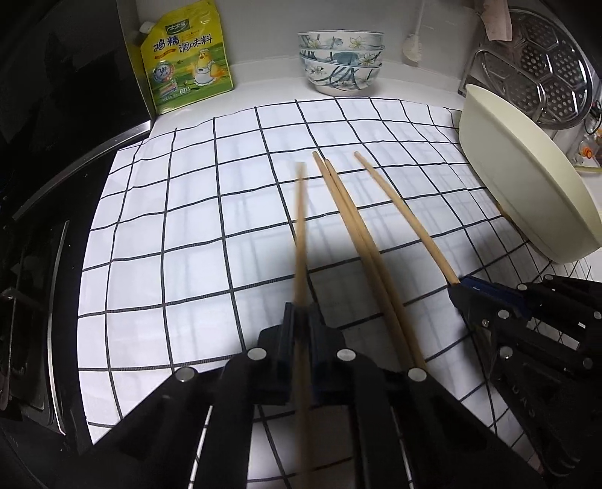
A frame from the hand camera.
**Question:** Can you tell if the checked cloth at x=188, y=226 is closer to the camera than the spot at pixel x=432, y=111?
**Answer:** Yes.

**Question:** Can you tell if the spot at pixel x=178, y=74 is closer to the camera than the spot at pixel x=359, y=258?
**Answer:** No.

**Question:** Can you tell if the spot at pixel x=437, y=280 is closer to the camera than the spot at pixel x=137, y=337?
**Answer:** No.

